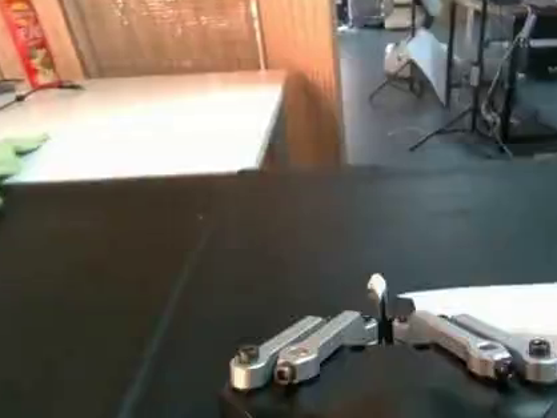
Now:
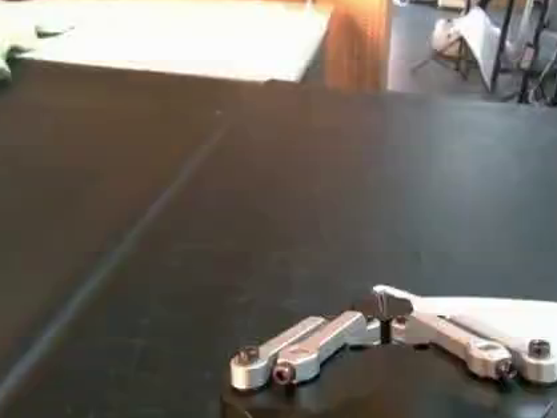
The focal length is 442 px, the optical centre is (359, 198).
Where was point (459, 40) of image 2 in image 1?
[409, 63]
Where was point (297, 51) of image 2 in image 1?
[259, 132]
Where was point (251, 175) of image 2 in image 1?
[238, 277]
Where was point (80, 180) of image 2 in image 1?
[91, 309]
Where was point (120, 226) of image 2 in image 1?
[136, 350]
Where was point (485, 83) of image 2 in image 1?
[440, 100]
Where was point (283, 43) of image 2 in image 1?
[244, 124]
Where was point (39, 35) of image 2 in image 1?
[18, 154]
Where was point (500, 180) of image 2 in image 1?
[448, 245]
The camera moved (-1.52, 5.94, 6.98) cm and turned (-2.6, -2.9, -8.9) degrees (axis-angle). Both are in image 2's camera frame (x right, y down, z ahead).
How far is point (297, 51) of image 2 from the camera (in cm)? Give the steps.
Same point in image 1: (259, 132)
Lens distortion: small
Without the rotation = (259, 132) rotated by (2.6, 2.9, 8.9) degrees = (294, 99)
Shift in y = 99 - 51 = 48 px
Pixels from centre = 99 - 198 = -99 px
Depth = (focal length * move down - pixels from centre * move ahead) / shift = (442 * 5.94 - (-99) * 6.98) / 48 = (2625.48 - (-691.02)) / 48 = 3316.5 / 48 = 69.1 cm
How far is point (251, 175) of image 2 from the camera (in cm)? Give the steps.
Same point in image 1: (238, 277)
Lens distortion: small
Without the rotation = (238, 277) rotated by (2.6, 2.9, 8.9) degrees = (253, 238)
Shift in y = 238 - 175 = 63 px
Pixels from centre = 238 - 198 = 40 px
Depth = (focal length * move down - pixels from centre * move ahead) / shift = (442 * 5.94 - 40 * 6.98) / 63 = (2625.48 - 279.2) / 63 = 2346.28 / 63 = 37.2 cm
